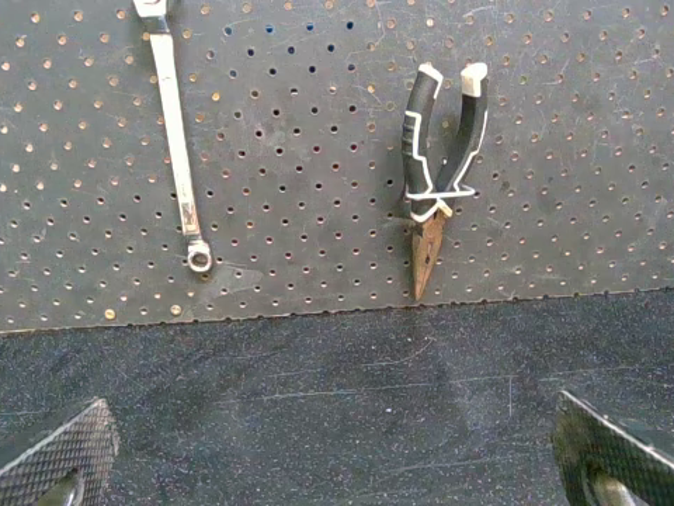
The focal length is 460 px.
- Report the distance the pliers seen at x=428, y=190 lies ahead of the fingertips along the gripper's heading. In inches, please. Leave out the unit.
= 8.9
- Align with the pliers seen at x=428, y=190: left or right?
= right
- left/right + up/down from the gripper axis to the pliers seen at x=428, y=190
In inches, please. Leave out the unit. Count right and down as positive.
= (2.3, 0.9)
